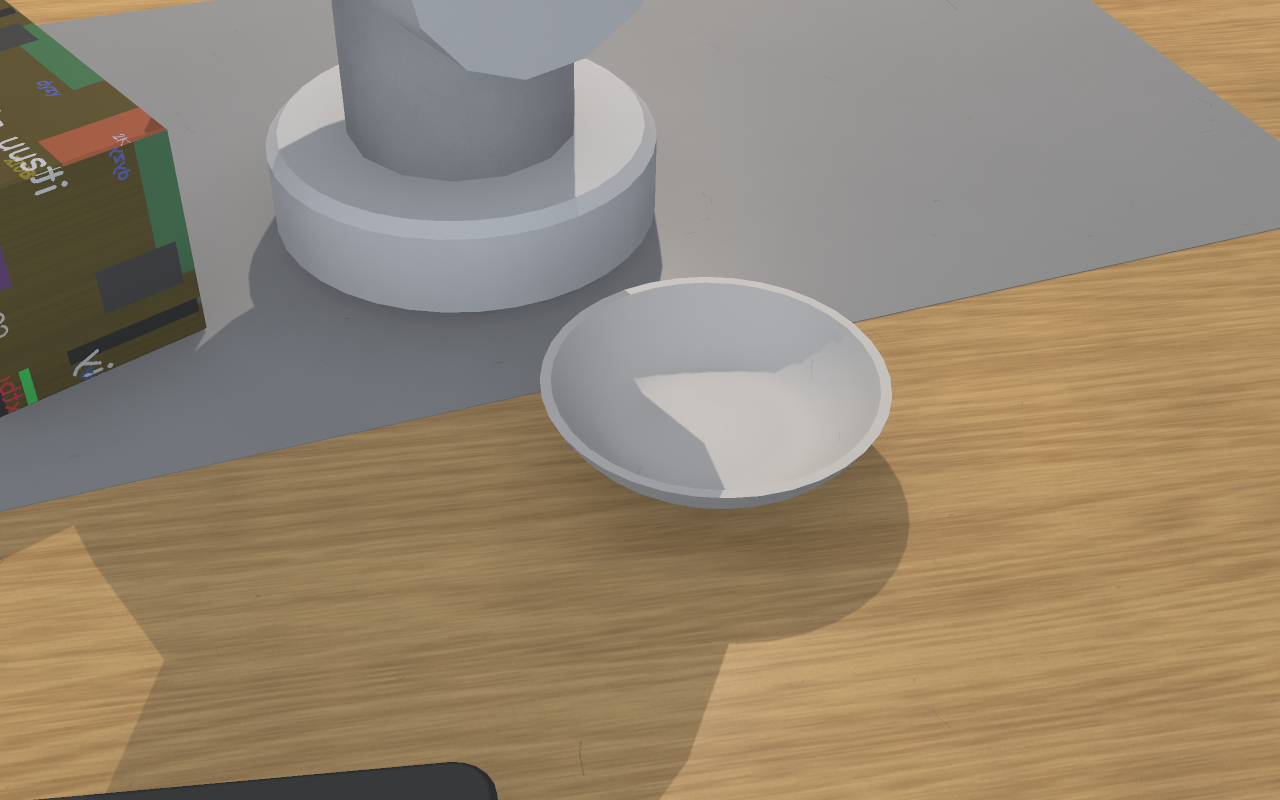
| the bowl located at [715, 391] depth value (centimeters) | 45.9 |
| point [182, 248] depth value (centimeters) | 46.4 |
| point [58, 134] camera distance (centimeters) | 43.6 |
| real distance the bowl located at [715, 391] to point [99, 118] (centimeters) | 19.2 |
| distance camera to point [99, 118] (centimeters) | 44.3 |
| camera range to point [64, 117] (centimeters) | 44.3 |
| point [409, 68] depth value (centimeters) | 46.6 |
